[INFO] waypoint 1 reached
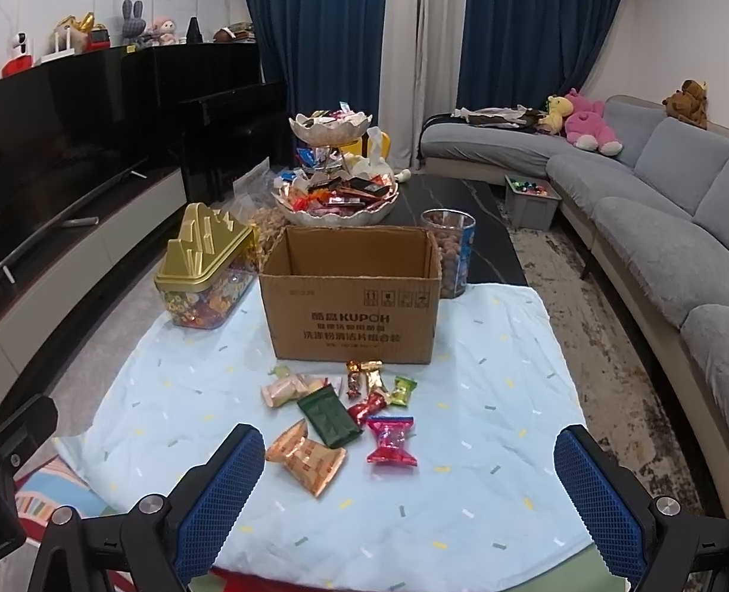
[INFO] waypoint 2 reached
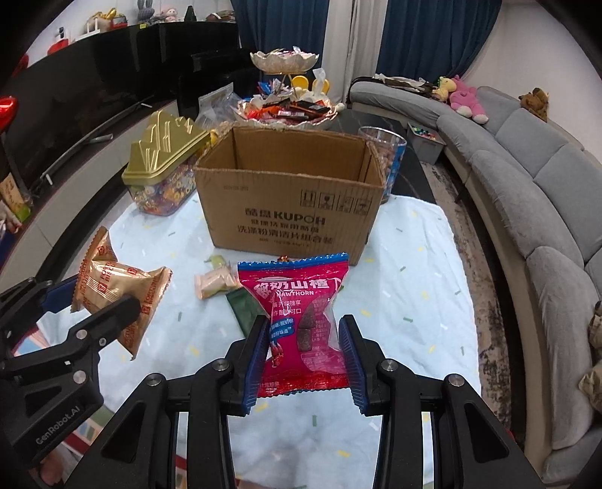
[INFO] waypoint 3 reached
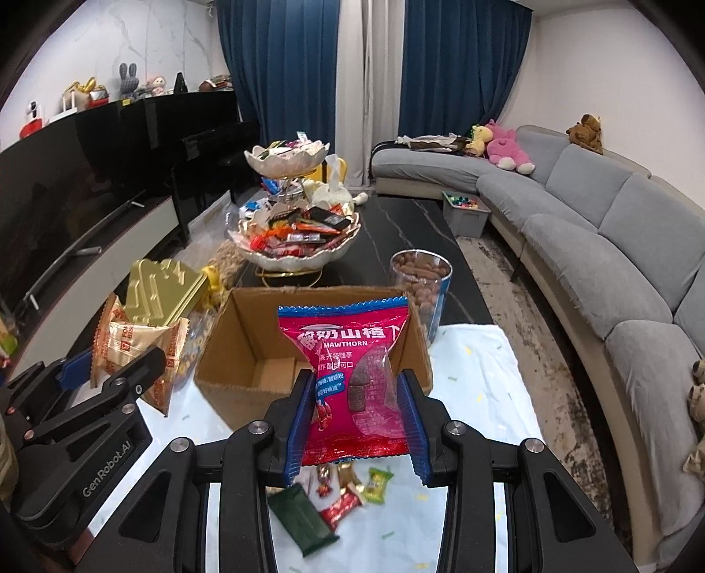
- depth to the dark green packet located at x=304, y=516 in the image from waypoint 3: 0.238 meters.
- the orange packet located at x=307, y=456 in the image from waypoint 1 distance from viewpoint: 0.372 meters.
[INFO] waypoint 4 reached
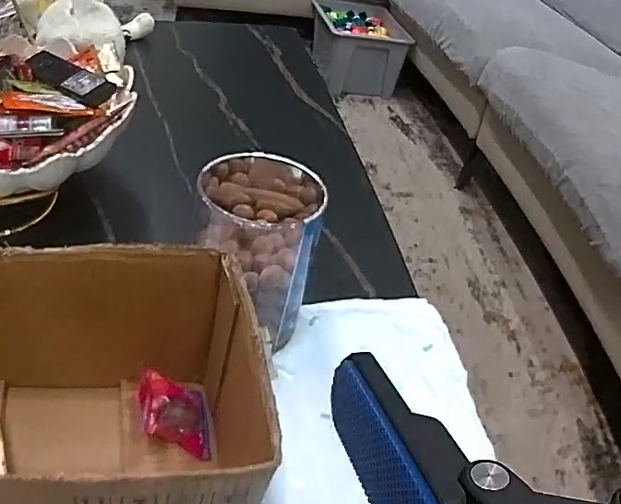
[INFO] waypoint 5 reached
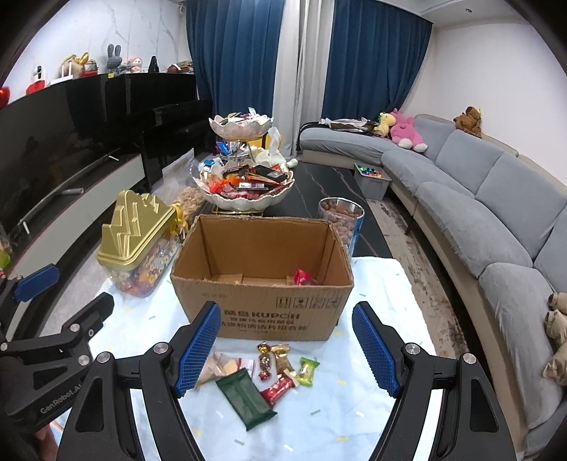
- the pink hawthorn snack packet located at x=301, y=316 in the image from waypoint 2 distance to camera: 0.097 meters.
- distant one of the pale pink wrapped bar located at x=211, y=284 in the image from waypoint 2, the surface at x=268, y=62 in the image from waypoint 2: The surface at x=268, y=62 in the image from waypoint 2.
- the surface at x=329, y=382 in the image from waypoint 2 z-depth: 0.094 meters.
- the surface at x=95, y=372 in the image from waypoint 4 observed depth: 0.389 meters.
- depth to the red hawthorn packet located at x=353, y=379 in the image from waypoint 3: 0.098 meters.
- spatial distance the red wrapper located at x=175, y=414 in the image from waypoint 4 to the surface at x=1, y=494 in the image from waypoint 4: 0.163 meters.
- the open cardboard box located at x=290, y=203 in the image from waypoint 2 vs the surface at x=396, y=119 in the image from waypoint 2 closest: The open cardboard box located at x=290, y=203 in the image from waypoint 2.
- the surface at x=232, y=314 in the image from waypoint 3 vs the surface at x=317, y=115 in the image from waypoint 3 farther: The surface at x=317, y=115 in the image from waypoint 3.
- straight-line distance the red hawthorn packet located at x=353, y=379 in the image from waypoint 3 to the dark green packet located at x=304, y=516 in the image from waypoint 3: 0.265 meters.
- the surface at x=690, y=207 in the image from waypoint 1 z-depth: 1.187 meters.
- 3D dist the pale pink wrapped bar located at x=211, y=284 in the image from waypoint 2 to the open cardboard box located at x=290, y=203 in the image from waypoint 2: 0.150 meters.
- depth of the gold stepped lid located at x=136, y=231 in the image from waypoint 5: 0.352 meters.
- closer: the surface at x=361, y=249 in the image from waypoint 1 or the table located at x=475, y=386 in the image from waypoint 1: The table located at x=475, y=386 in the image from waypoint 1.
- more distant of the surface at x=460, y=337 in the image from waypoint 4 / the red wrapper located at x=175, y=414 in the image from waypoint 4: The surface at x=460, y=337 in the image from waypoint 4.
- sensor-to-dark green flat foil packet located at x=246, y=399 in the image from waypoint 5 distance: 0.248 meters.
